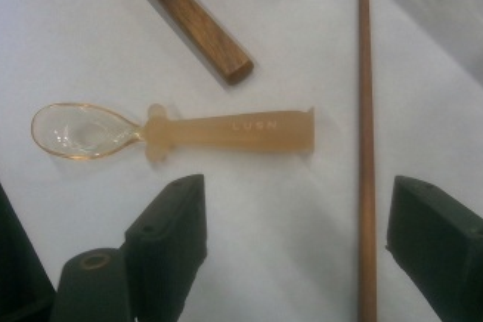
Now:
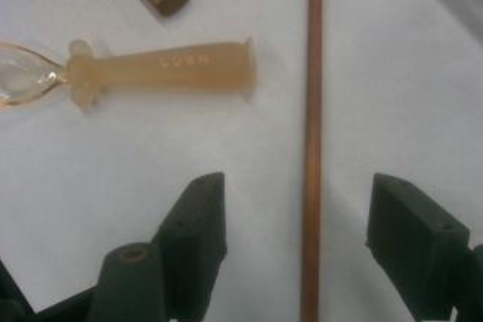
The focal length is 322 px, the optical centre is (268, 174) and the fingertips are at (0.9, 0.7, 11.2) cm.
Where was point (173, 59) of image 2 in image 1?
[244, 124]
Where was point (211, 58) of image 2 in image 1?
[278, 124]
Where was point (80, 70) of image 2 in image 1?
[155, 130]
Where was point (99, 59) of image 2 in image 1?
[173, 121]
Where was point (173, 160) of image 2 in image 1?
[234, 212]
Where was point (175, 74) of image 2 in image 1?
[239, 136]
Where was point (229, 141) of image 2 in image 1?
[287, 197]
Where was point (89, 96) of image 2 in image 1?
[160, 153]
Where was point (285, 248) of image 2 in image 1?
[342, 286]
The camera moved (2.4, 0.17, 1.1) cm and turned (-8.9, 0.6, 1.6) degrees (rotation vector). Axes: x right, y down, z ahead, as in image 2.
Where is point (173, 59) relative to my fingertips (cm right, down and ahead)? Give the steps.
Match in image 1: (244, 124)
Lens distortion: small
With the camera's turn undone = (244, 124) rotated by (8.9, -0.6, -1.6) degrees = (237, 72)
Parallax in x = 237 - 173 = 64 px
Pixels from centre = 237 - 268 = -31 px
Depth = (focal length · move right - pixels from centre · move ahead) / parallax = (322 · 2.4 - (-31) · 1.1) / 64 = (772.8 - (-34.1)) / 64 = 806.9 / 64 = 12.6 cm
Right of the camera = (x - centre x) · depth / focal length = (173 - 268) · 12.6 / 322 = -3.7 cm
Down from the camera = (y - centre y) · depth / focal length = (59 - 174) · 12.6 / 322 = -4.5 cm
From the fingertips = (right, down, depth) - fingertips = (-3.7, -4.5, 12.6) - (0.9, 0.7, 11.2) = (-4.6, -5.2, 1.4) cm
Between the fingers? no
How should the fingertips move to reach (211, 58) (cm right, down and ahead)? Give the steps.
Match in image 1: (278, 124)
Lens distortion: small
With the camera's turn undone = (278, 124) rotated by (8.9, -0.6, -1.6) degrees = (273, 71)
Parallax in x = 273 - 211 = 62 px
Pixels from centre = 273 - 268 = 5 px
Depth = (focal length · move right - pixels from centre · move ahead) / parallax = (322 · 2.4 - 5 · 1.1) / 62 = (772.8 - 5.5) / 62 = 767.3 / 62 = 12.4 cm
Right of the camera = (x - centre x) · depth / focal length = (211 - 268) · 12.4 / 322 = -2.2 cm
Down from the camera = (y - centre y) · depth / focal length = (58 - 174) · 12.4 / 322 = -4.5 cm
From the fingertips = (right, down, depth) - fingertips = (-2.2, -4.5, 12.4) - (0.9, 0.7, 11.2) = (-3.1, -5.2, 1.2) cm
Between the fingers? no
